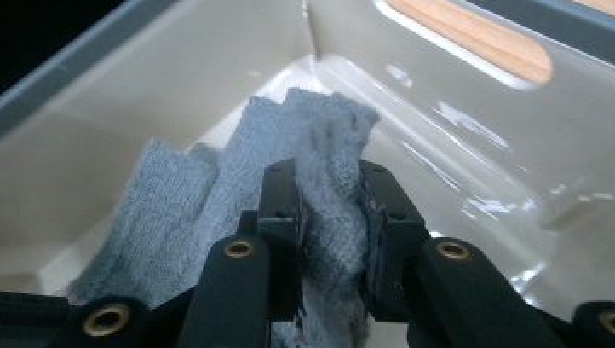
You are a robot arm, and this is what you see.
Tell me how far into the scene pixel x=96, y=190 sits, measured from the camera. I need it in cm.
Roughly 19.7 centimetres.
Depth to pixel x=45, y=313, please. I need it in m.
Pixel x=45, y=313 sits about 0.083 metres away.
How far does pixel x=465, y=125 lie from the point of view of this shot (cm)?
17.9 centimetres, roughly.
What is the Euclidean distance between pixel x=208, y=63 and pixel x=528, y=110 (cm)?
Estimated: 15.0 centimetres.
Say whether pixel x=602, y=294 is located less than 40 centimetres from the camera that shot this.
yes
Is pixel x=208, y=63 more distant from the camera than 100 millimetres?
yes
